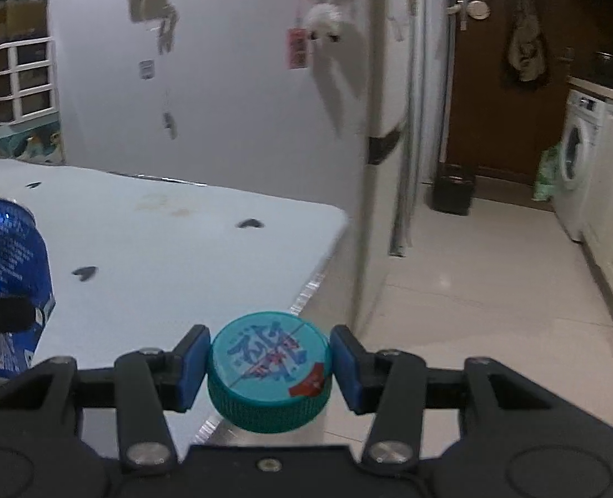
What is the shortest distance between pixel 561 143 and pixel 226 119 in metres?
2.393

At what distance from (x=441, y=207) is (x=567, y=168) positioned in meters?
0.909

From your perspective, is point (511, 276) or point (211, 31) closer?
point (211, 31)

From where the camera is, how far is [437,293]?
168.9 centimetres

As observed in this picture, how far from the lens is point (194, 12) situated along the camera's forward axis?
986mm

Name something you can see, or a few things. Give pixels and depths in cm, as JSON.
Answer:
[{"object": "teal bottle cap", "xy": [269, 364], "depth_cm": 12.1}, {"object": "small dark bin", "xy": [452, 191], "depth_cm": 236.9}, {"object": "tiled floor", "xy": [475, 280], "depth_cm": 177.8}, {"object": "washing machine", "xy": [574, 168], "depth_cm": 208.1}, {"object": "white table", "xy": [165, 247], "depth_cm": 42.6}]

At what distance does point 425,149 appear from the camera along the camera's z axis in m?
2.543

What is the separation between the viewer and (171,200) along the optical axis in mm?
536

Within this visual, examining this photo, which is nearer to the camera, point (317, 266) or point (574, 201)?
point (317, 266)

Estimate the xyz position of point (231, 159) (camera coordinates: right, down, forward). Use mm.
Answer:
(-216, -260, 1165)

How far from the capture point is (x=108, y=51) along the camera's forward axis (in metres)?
1.130

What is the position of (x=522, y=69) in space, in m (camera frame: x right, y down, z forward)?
(1.566, -1.250, 2.456)

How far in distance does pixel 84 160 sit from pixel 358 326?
3.832 feet

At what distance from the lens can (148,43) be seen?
42.30 inches

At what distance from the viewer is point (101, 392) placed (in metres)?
0.086

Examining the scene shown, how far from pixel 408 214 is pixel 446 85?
1.249 metres

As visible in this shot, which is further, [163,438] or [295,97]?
[295,97]

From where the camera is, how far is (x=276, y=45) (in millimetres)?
962
